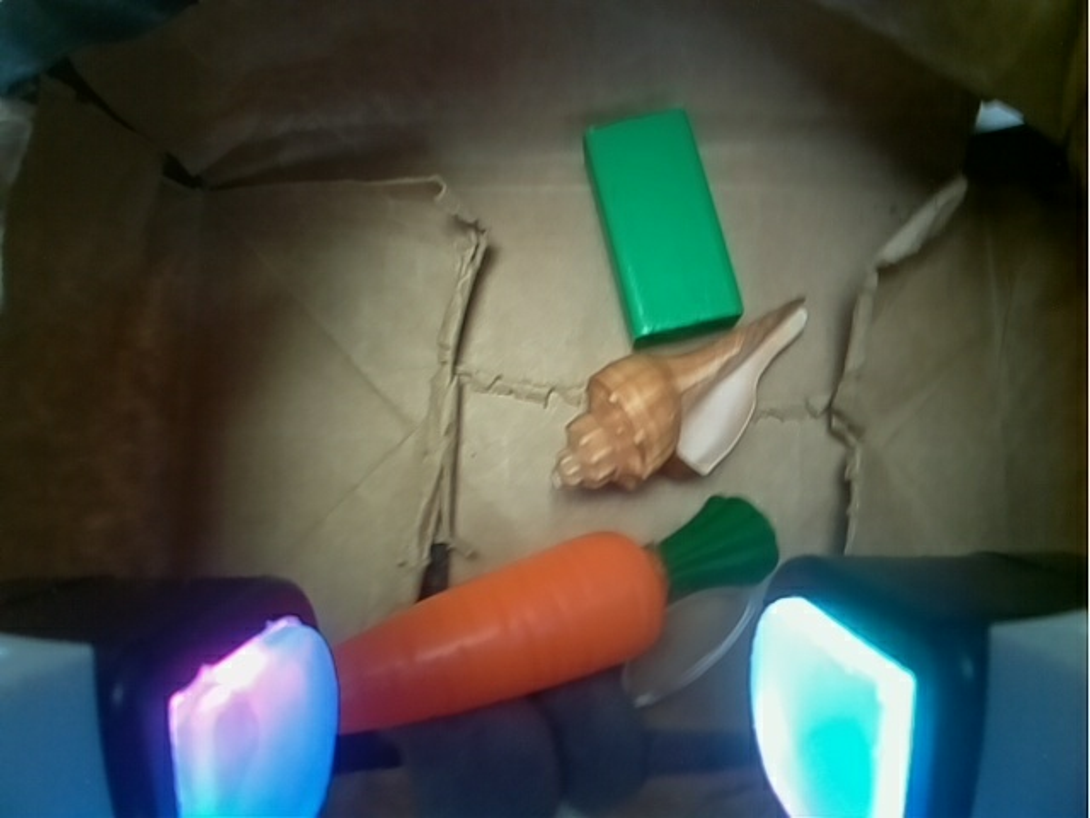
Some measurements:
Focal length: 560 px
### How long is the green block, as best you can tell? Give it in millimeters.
62

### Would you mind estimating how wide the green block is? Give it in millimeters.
30

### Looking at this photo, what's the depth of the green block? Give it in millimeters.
150

